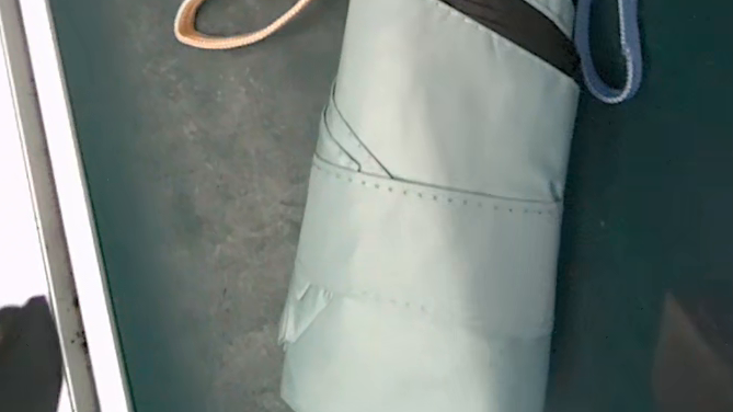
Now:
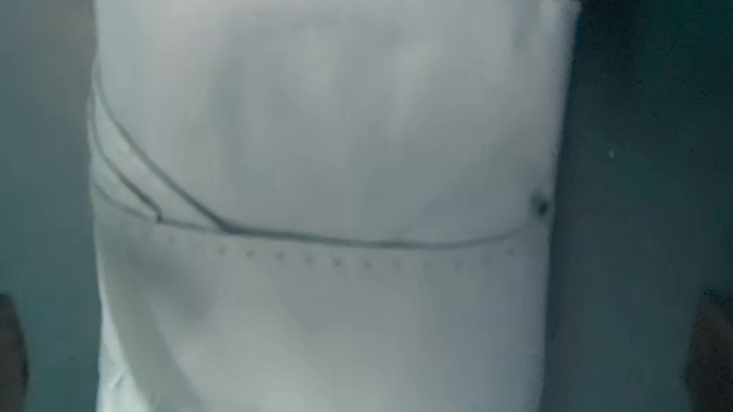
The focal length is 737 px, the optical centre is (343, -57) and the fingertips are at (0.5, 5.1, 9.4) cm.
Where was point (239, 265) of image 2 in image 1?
[397, 199]
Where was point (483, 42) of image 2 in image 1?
[530, 91]
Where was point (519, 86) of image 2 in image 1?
[546, 117]
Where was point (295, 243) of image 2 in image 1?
[429, 188]
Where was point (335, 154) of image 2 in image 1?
[456, 142]
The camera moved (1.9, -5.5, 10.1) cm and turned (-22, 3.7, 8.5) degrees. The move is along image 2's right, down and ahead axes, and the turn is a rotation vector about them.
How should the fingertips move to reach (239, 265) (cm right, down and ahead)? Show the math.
Match in image 1: (397, 199)
Lens distortion: small
Without the rotation = (397, 199) rotated by (22, -3.7, -8.5) degrees = (362, -100)
Disparity in y = -100 - 265 = -365 px
Pixels from centre = -100 - (-57) = -43 px
Depth = (focal length * move down - pixels from centre * move ahead) / disparity = (737 * (-5.5) - (-43) * 10.1) / (-365) = (-4053.5 - (-434.3)) / (-365) = -3619.2 / (-365) = 9.9 cm
Right of the camera: about -1.4 cm
Down from the camera: about 4.1 cm
From the fingertips = (right, down, depth) - fingertips = (-1.4, 4.1, 9.9) - (0.5, 5.1, 9.4) = (-1.9, -1.0, 0.5) cm
Between the fingers? maybe
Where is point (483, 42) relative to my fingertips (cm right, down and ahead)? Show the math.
Match in image 1: (530, 91)
Lens distortion: small
Without the rotation = (530, 91) rotated by (22, -3.7, -8.5) degrees = (479, -220)
Disparity in y = -220 - 42 = -262 px
Pixels from centre = -220 - (-57) = -163 px
Depth = (focal length * move down - pixels from centre * move ahead) / disparity = (737 * (-5.5) - (-163) * 10.1) / (-262) = (-4053.5 - (-1646.3)) / (-262) = -2407.2 / (-262) = 9.2 cm
Right of the camera = (x - centre x) * depth / focal length = (483 - 343) * 9.2 / 737 = 1.7 cm
Down from the camera = (y - centre y) * depth / focal length = (42 - (-57)) * 9.2 / 737 = 1.2 cm
From the fingertips = (right, down, depth) - fingertips = (1.7, 1.2, 9.2) - (0.5, 5.1, 9.4) = (1.2, -3.9, -0.2) cm
Between the fingers? no
